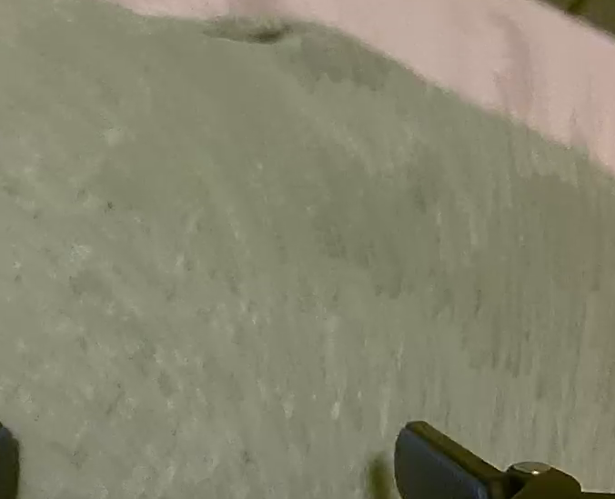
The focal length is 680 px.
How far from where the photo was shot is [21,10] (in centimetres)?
18.2

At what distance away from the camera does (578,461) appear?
0.551 ft

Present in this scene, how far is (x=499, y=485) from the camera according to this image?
0.10m

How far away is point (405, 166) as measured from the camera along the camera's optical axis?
21.5cm

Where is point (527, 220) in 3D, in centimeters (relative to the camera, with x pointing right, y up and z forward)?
(7.3, 1.0, 21.7)

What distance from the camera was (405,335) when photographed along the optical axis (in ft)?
0.59

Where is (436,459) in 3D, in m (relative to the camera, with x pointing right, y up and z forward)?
(0.025, -0.039, 0.122)

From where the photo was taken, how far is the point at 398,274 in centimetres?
19.1

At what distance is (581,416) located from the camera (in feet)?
0.59

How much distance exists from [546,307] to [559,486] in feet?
0.37

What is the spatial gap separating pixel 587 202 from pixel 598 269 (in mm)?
27

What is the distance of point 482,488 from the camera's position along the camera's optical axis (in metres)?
0.10

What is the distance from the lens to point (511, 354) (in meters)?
0.19

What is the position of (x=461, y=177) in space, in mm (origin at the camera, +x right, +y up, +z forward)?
(51, 24, 219)
